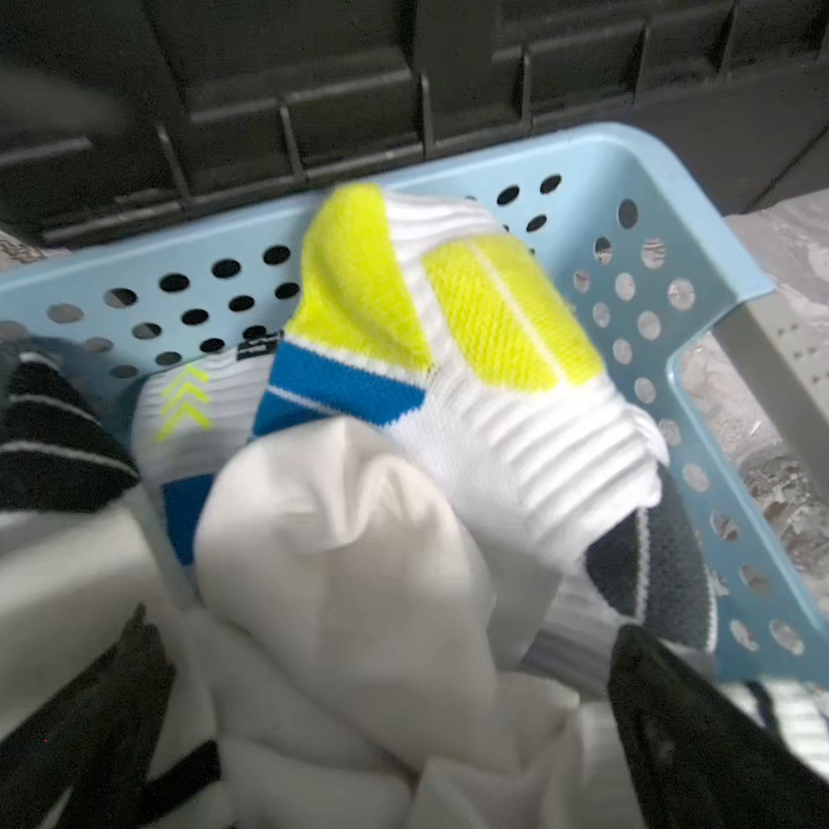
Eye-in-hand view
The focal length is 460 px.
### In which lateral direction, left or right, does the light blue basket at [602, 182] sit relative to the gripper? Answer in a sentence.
It's right for the light blue basket.

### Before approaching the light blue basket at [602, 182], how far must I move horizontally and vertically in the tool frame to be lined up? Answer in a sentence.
Shift 66 millimetres to the right and 78 millimetres up.

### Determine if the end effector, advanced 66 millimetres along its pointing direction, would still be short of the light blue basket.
yes

